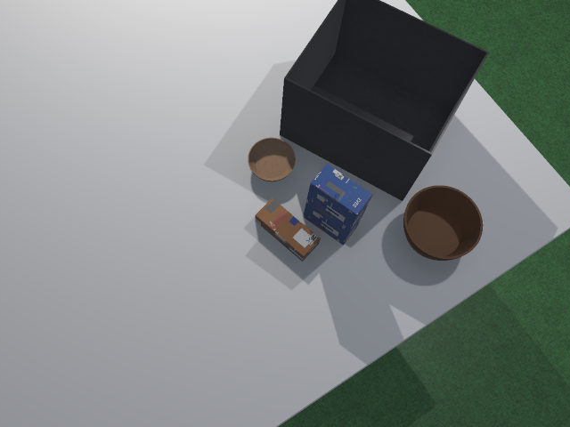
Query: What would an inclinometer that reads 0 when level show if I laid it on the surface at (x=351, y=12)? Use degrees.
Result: 90
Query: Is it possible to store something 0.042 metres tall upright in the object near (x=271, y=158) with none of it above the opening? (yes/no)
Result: no
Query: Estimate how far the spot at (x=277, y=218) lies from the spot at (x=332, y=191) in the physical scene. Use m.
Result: 0.150
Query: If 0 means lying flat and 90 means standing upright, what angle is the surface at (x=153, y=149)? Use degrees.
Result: 0
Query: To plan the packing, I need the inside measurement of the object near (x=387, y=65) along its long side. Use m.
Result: 0.256
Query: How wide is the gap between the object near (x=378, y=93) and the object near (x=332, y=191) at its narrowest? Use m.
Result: 0.078
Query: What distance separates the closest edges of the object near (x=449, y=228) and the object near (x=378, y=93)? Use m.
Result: 0.012
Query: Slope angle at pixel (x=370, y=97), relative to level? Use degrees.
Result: 0
